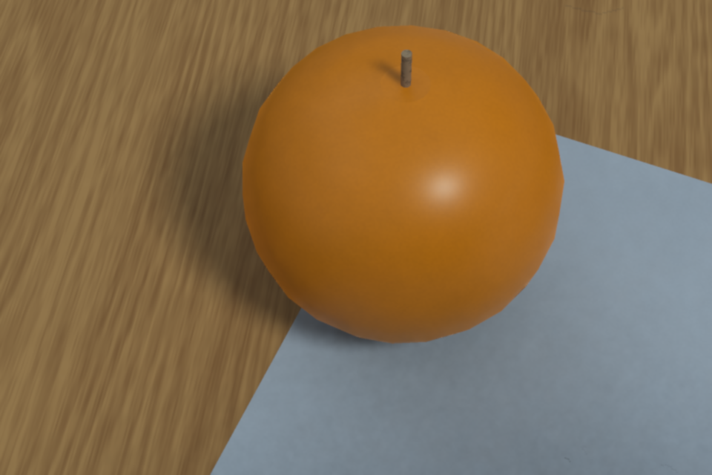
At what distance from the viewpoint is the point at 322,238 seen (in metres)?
0.313

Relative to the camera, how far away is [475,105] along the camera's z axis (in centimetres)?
31.4

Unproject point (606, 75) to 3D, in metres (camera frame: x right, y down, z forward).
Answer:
(0.079, -0.051, 0.421)

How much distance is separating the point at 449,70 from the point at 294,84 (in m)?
0.038

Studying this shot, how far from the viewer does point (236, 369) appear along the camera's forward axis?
1.175 feet

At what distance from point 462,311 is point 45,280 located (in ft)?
0.409

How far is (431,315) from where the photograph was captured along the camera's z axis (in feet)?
1.055

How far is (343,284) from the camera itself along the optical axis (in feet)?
1.040

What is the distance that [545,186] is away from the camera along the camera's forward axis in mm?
323

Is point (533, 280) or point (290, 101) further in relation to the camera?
point (533, 280)

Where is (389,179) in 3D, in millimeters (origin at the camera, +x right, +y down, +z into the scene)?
(8, -13, 306)

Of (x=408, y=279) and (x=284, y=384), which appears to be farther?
(x=284, y=384)

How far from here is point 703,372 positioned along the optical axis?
0.356 meters

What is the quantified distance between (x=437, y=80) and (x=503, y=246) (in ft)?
0.139

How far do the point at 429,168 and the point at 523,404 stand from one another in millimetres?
80

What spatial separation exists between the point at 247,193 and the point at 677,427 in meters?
0.127

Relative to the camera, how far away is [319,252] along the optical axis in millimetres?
315

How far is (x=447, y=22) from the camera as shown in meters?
0.435

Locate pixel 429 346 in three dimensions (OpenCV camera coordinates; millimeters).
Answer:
(20, 30, 362)

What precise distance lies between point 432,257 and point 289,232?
0.035 m

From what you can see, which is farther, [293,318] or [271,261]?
[293,318]
